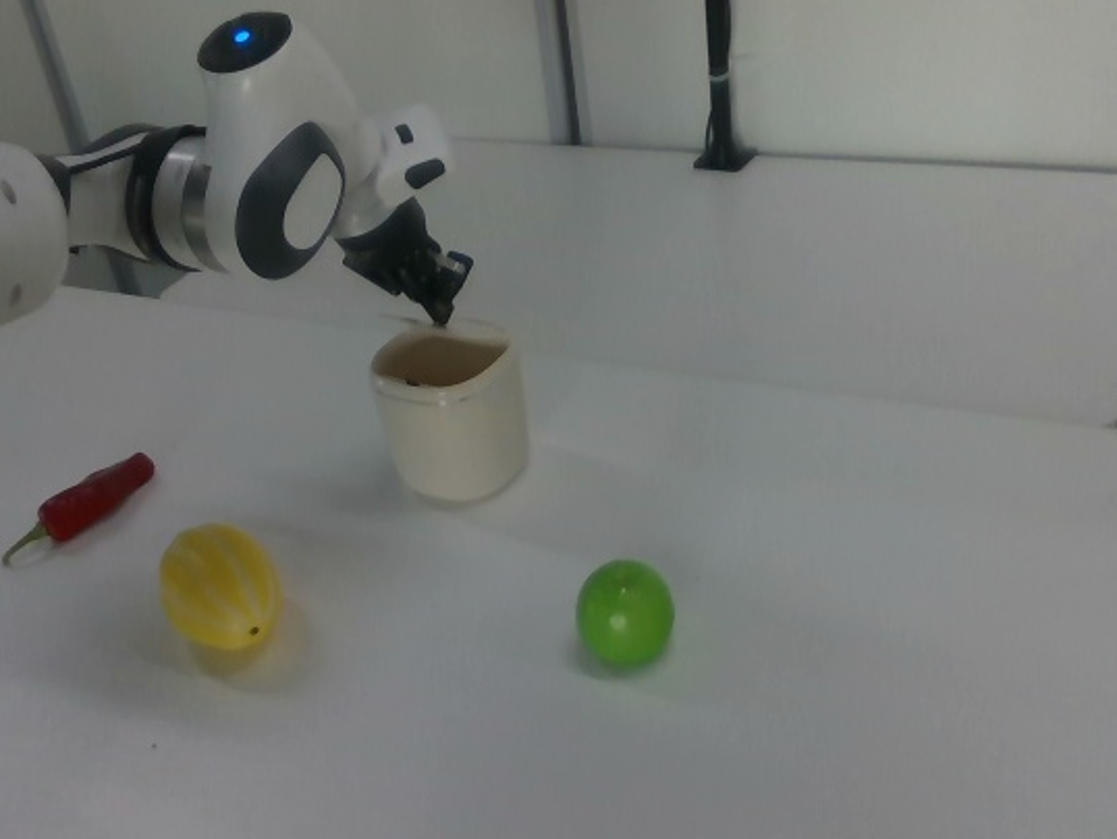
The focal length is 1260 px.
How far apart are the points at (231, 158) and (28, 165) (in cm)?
18.4
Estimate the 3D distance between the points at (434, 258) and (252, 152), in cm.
23.6
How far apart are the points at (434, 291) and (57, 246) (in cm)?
45.4
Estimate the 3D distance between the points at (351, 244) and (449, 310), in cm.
15.4
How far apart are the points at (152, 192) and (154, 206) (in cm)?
1.0
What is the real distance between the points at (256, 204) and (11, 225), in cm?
21.1
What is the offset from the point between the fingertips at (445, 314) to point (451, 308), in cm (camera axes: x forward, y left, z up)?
-1.5, -0.7, 0.4
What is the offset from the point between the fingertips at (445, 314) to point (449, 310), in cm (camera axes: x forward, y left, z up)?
-2.1, -0.5, 0.2
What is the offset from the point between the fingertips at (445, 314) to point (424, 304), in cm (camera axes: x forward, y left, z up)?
-3.1, 1.6, 0.7
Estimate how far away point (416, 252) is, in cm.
104.5
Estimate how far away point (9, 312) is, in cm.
69.0
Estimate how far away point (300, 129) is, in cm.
87.8
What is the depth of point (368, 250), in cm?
102.1
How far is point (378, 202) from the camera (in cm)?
97.7
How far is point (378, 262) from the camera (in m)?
1.04
